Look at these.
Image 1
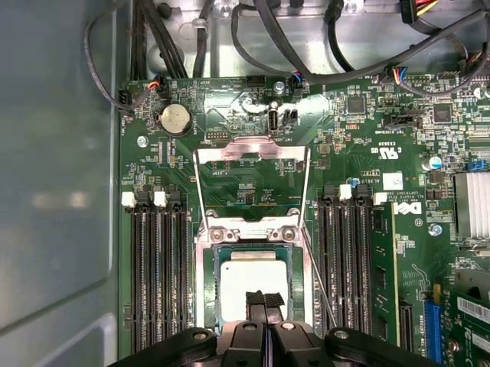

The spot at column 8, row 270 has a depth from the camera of 115 mm.
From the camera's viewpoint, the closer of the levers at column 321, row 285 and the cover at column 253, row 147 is the cover.
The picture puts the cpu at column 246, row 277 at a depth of 192 mm.
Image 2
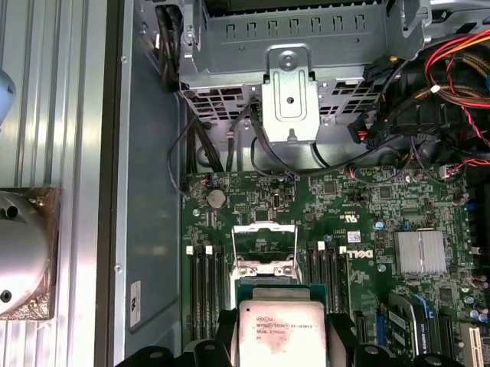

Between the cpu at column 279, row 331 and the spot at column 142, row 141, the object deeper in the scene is the spot at column 142, row 141.
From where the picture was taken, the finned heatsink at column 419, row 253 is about 302 mm away.
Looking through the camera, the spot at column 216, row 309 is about 319 mm away.
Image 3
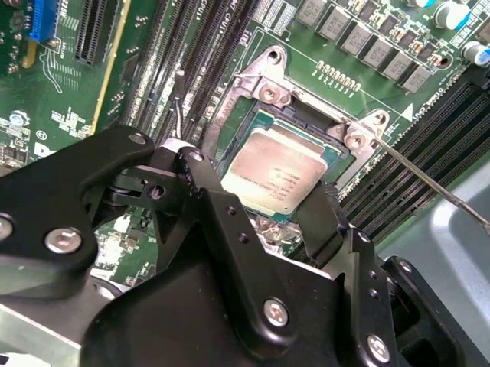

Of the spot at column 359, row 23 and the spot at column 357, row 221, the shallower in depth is the spot at column 359, row 23.
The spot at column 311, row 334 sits 70 mm from the camera.
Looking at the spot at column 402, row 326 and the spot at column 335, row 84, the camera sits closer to the spot at column 402, row 326.
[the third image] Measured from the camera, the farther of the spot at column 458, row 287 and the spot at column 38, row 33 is the spot at column 458, row 287.
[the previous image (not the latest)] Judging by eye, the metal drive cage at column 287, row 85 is 259 mm from the camera.
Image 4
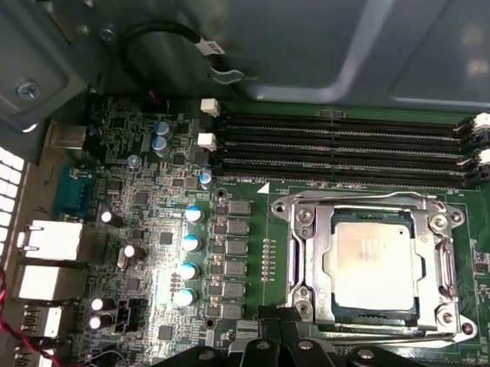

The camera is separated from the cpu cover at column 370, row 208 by 177 mm.
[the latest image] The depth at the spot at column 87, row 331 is 168 mm.
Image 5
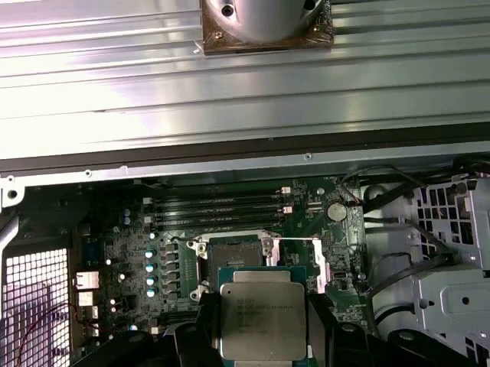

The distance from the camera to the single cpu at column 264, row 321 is 150 mm.
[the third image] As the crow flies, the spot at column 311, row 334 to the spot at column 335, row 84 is 100 mm.
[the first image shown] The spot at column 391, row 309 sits 169 mm from the camera.
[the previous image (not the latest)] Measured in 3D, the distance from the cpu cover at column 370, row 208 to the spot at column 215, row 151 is 86 mm.
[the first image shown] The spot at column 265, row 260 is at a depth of 192 mm.
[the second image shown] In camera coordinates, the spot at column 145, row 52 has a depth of 246 mm.
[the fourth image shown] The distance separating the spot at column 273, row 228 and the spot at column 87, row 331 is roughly 104 mm.
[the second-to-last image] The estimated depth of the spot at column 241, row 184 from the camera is 188 mm.
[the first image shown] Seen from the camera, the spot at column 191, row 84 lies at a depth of 210 mm.
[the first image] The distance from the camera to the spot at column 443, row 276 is 196 mm.
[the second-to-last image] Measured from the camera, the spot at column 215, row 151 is 181 mm away.
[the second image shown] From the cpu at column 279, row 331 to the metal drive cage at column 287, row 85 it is 196 mm.
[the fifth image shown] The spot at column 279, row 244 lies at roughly 328 mm from the camera.
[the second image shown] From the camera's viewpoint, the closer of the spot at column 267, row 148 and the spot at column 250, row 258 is the spot at column 267, row 148.
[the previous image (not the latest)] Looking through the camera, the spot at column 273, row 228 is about 180 mm away.
